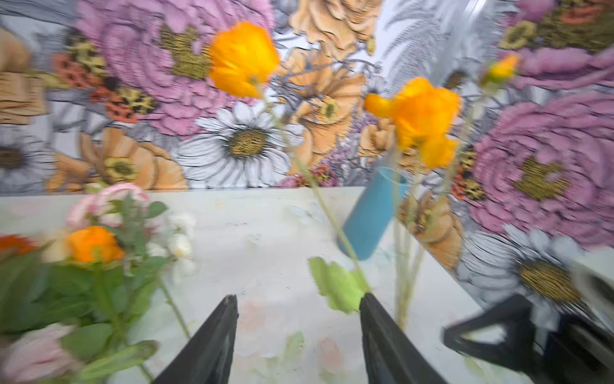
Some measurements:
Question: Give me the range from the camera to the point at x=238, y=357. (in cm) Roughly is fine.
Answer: 32 centimetres.

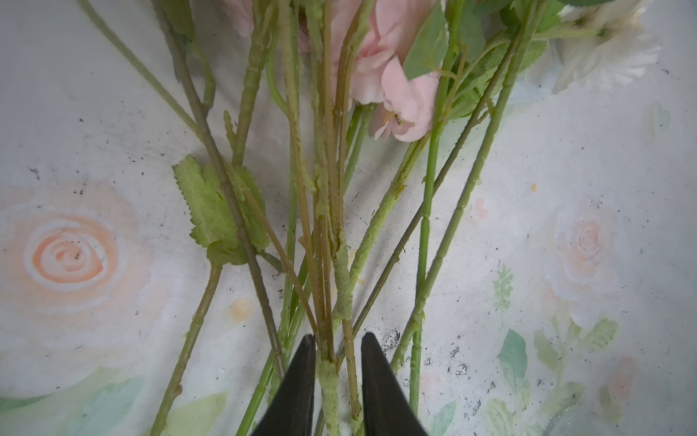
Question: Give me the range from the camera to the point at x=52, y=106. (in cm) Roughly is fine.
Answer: 11 centimetres.

